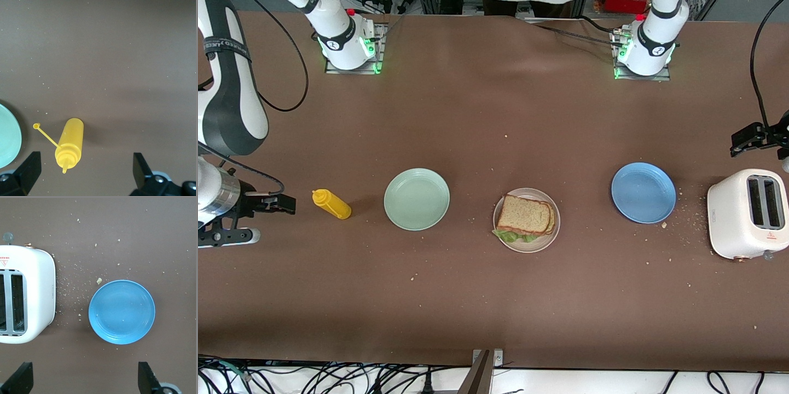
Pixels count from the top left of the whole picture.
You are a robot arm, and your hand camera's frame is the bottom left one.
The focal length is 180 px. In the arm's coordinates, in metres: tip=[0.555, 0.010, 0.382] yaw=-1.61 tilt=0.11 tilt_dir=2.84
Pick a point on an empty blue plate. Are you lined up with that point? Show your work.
Empty blue plate: at (122, 311)
Spot straight below the gripper: (97, 294)
Offset right in the picture: about 0.074 m
Offset up in the picture: about -0.057 m
Picture right, in the arm's axes = (cos(yaw), sin(yaw)) = (cos(-1.61), sin(-1.61)) = (-0.039, -0.999)
Picture up, in the arm's axes = (-sin(yaw), cos(yaw)) = (0.999, -0.039)
Move = offset right * picture right + offset up * picture up = 0.074 * (-0.039, -0.999) + (-0.057) * (0.999, -0.039) = (-0.060, -0.072) m
New position = tip + move = (0.555, 0.010) + (-0.060, -0.072) = (0.495, -0.062) m
Distance to move = sqrt((-0.060)^2 + (-0.072)^2) = 0.094 m
Lined up (within 0.02 m)? 0.094 >= 0.02, so no
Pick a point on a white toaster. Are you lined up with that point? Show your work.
White toaster: at (18, 298)
Spot straight below the gripper: (97, 294)
Offset right in the picture: about -0.182 m
Offset up in the picture: about 0.013 m, after correcting for the viewing angle (in raw pixels, the point is below the landing spot)
Picture right, in the arm's axes = (cos(yaw), sin(yaw)) = (cos(-1.61), sin(-1.61)) = (-0.039, -0.999)
Picture up, in the arm's axes = (-sin(yaw), cos(yaw)) = (0.999, -0.039)
Move = offset right * picture right + offset up * picture up = -0.182 * (-0.039, -0.999) + 0.013 * (0.999, -0.039) = (0.020, 0.181) m
New position = tip + move = (0.555, 0.010) + (0.020, 0.181) = (0.575, 0.191) m
Distance to move = sqrt(0.020^2 + 0.181^2) = 0.182 m
Lined up (within 0.02 m)? 0.182 >= 0.02, so no
